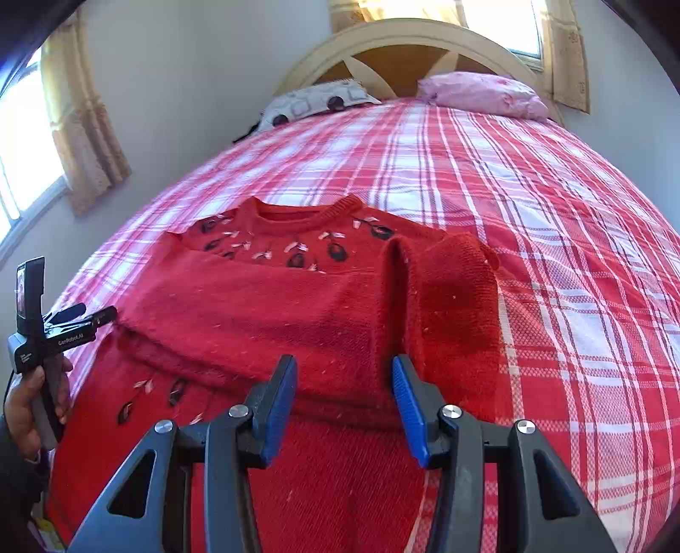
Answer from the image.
Need depth of the spot at [268, 470] from the camera.

4.6 inches

Need depth of the spot at [525, 179] from the camera.

12.3 inches

Need depth of the spot at [355, 510] from the camera.

3.7 inches

Need depth of the spot at [137, 259] from the camera.

14.5 inches

Need depth of the spot at [369, 306] from the camera.

6.7 inches

Need depth of the spot at [316, 377] from the camera.

5.7 inches

From this vantage point, how far off is the spot at [535, 364]?

5.4 inches

how far is the spot at [268, 470] from the spot at [316, 377] in real life

2.5 inches

